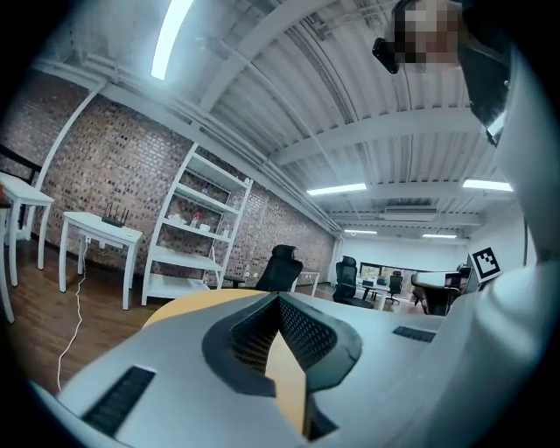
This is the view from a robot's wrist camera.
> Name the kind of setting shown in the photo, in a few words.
Office-like room with brick wall
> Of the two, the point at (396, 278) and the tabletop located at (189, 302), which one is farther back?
the point at (396, 278)
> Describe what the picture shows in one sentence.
A tilted fisheye view past a gripper's dark, textured fingers shows a room with a brick wall, a white shelving unit, white tables, black office chairs and bright ceiling lights.
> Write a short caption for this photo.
Gripper view of a brick-walled workspace
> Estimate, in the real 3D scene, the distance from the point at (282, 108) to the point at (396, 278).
6.11 m
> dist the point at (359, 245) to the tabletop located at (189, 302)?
5.99 m
